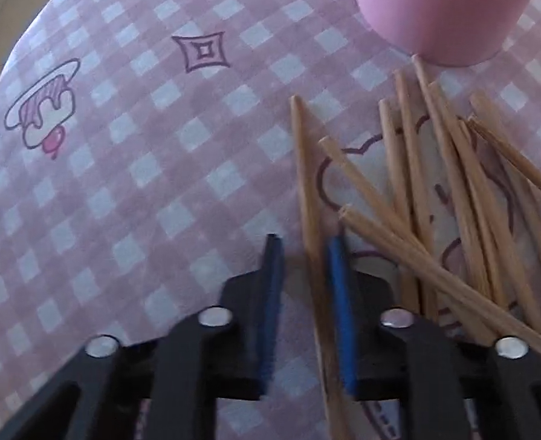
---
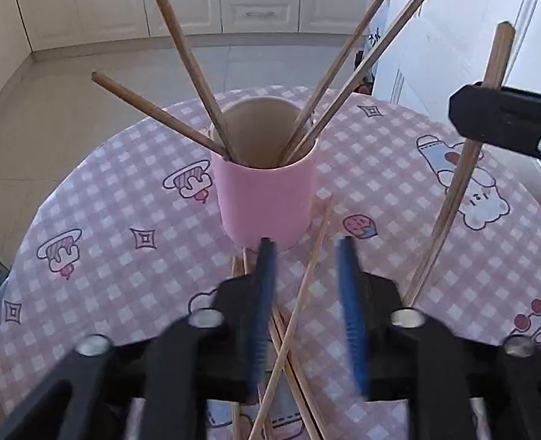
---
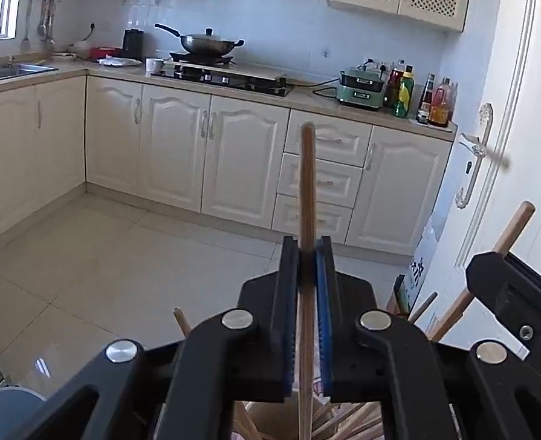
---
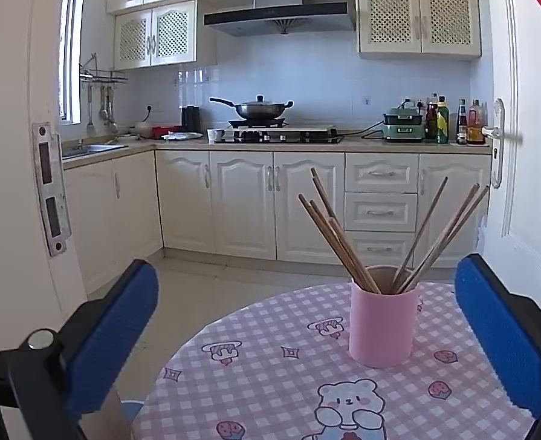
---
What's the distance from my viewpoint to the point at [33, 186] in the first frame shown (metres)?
0.150

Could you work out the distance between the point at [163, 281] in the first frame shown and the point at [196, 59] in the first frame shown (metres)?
0.096

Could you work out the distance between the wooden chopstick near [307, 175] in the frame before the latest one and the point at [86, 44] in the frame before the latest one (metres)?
2.733

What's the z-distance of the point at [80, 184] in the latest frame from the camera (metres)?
1.697

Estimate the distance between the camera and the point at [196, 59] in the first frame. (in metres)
0.153

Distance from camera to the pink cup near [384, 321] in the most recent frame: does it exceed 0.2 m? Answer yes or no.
Yes

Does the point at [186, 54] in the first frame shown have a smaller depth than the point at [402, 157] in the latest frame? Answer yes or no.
Yes

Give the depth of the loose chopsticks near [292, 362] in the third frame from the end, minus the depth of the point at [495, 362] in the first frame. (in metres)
0.207

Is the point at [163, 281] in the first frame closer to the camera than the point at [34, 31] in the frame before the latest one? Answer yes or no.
Yes

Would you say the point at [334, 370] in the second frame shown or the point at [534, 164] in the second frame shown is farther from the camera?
point at [534, 164] in the second frame shown

